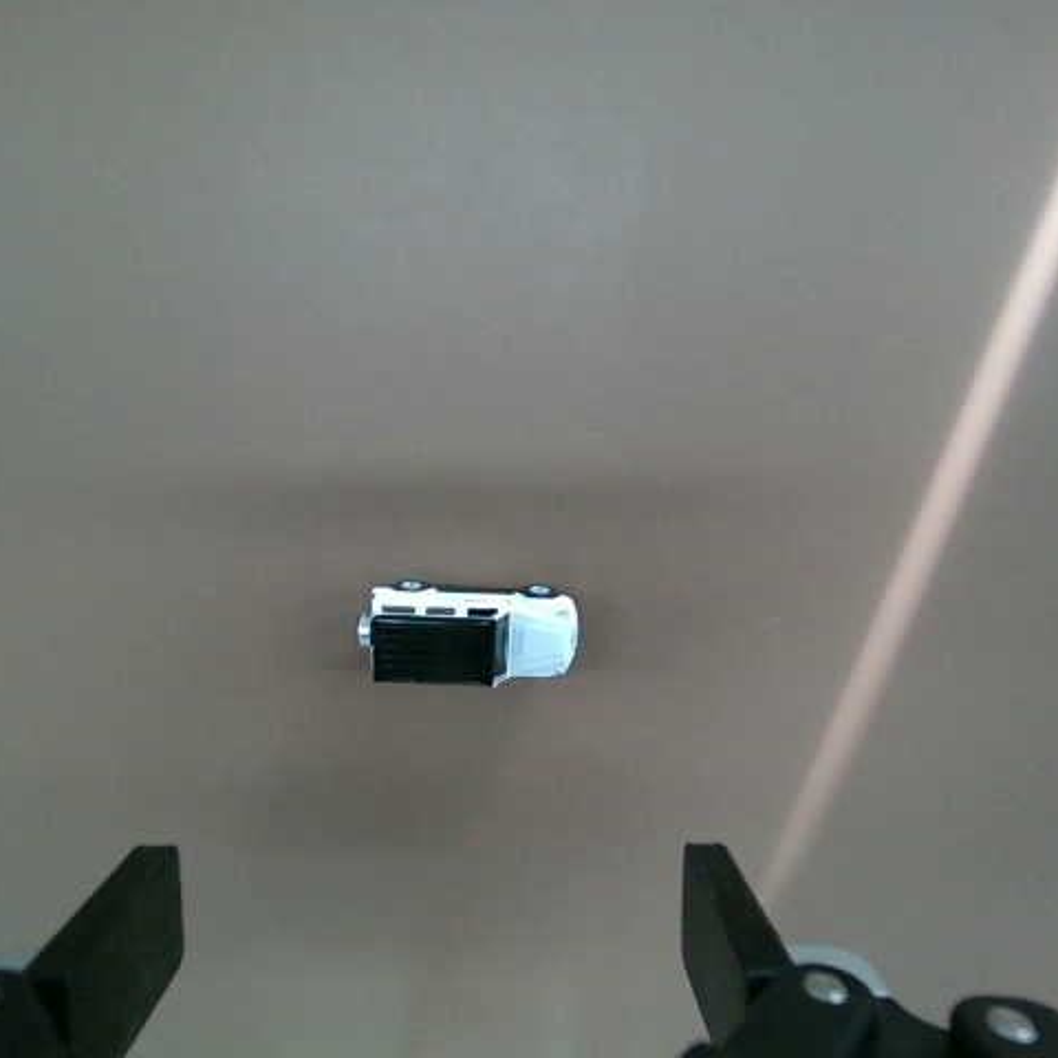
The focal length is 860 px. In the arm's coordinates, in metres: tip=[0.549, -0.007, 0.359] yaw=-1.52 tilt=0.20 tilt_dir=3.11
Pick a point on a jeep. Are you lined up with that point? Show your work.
Jeep: at (470, 635)
Where the gripper would land: (479, 471)
Offset right in the image ~ -0.005 m
Offset up in the image ~ -0.086 m
Image right, in the arm's axes = (cos(yaw), sin(yaw)) = (cos(-1.52), sin(-1.52)) = (0.051, -0.999)
Image up, in the arm's axes = (-sin(yaw), cos(yaw)) = (0.999, 0.051)
Move = offset right * image right + offset up * image up = -0.005 * (0.051, -0.999) + (-0.086) * (0.999, 0.051) = (-0.086, 0.001) m
Target = tip + move = (0.549, -0.007) + (-0.086, 0.001) = (0.463, -0.006) m
Distance to move = sqrt((-0.086)**2 + 0.001**2) = 0.086 m
Lined up (within 0.02 m)? 0.086 >= 0.02, so no
